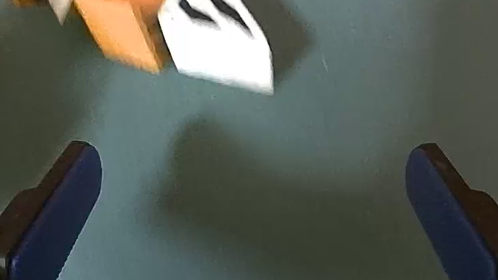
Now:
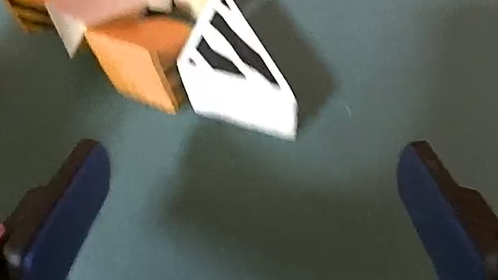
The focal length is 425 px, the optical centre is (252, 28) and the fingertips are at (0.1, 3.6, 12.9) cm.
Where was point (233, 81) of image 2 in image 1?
[212, 33]
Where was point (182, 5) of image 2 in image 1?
out of view
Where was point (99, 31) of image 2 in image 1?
out of view
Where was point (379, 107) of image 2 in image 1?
[358, 65]
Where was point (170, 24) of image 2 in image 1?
out of view
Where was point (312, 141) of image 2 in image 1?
[290, 95]
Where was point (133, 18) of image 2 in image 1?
out of view
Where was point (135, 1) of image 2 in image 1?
out of view
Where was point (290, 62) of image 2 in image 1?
[268, 20]
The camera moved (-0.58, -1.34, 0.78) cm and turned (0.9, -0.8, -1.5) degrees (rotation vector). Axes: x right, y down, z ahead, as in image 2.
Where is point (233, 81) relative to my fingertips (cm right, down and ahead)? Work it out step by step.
Same point in image 1: (212, 33)
Lens distortion: small
With the camera's turn undone = (212, 33) rotated by (-0.9, 0.8, 1.5) degrees = (218, 39)
Disparity in y = 39 - 81 = -42 px
Pixels from centre = 39 - 28 = 11 px
Depth = (focal length · move down - pixels from centre · move ahead) / disparity = (425 · (-1.34) - 11 · 0.78) / (-42) = (-569.5 - 8.58) / (-42) = -578.08 / (-42) = 13.8 cm
Right of the camera = (x - centre x) · depth / focal length = (233 - 252) · 13.8 / 425 = -0.6 cm
Down from the camera = (y - centre y) · depth / focal length = (81 - 28) · 13.8 / 425 = 1.7 cm
From the fingertips = (right, down, depth) - fingertips = (-0.6, 1.7, 13.8) - (0.1, 3.6, 12.9) = (-0.7, -1.9, 0.9) cm
Between the fingers? maybe
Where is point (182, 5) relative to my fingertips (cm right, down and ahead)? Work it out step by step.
Same point in image 1: out of view, so can't triangulate
Depth ≈ 18.4 cm
Right of the camera = (x - centre x) · depth / focal length = (182 - 252) · 18.4 / 425 = -3.0 cm
Down from the camera = (y - centre y) · depth / focal length = (5 - 28) · 18.4 / 425 = -1.0 cm
From the fingertips = (right, down, depth) - fingertips = (-3.0, -1.0, 18.4) - (0.1, 3.6, 12.9) = (-3.1, -4.6, 5.5) cm
Between the fingers? no
